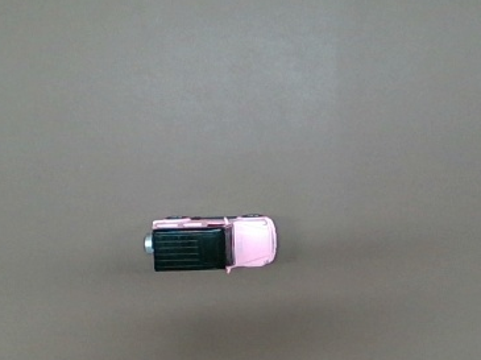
* **object length the pink jeep toy:** 5.0 in
* **the pink jeep toy span across:** 2.0 in
